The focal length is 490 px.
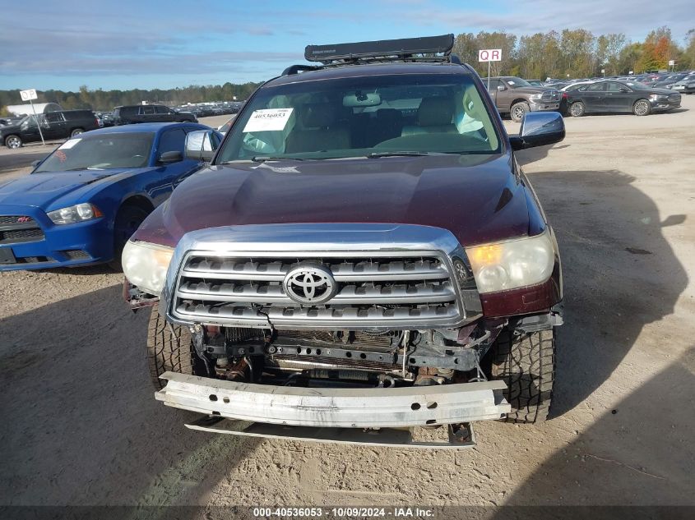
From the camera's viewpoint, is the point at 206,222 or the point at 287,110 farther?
the point at 287,110

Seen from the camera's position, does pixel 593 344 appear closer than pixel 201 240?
No

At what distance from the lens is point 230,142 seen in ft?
11.2

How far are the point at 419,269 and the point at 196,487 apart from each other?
5.22 ft

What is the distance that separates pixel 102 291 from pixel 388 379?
3.91 metres

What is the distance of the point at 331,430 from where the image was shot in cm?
225

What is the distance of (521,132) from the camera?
378 centimetres

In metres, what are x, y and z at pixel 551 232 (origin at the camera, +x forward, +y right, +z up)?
(2.33, 0.97, 0.13)

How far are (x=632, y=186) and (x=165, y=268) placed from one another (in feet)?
27.7

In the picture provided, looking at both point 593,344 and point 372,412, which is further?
point 593,344

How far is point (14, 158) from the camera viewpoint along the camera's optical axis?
2105cm

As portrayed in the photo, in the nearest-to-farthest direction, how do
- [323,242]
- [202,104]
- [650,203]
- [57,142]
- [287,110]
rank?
1. [323,242]
2. [287,110]
3. [650,203]
4. [57,142]
5. [202,104]

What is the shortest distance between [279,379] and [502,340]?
1131 millimetres

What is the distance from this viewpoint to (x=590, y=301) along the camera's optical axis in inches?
167

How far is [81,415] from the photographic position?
3053 millimetres

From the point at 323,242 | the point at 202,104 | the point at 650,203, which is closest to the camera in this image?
the point at 323,242

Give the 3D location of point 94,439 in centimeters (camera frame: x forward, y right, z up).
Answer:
(282, -145, -103)

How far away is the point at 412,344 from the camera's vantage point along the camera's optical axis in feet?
7.21

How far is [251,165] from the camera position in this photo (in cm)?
297

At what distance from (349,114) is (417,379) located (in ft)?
6.15

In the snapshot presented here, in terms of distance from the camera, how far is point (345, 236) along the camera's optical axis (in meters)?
1.91

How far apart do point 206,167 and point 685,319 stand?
12.4 ft

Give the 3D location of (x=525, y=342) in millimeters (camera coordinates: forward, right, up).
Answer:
(2424, 876, -409)
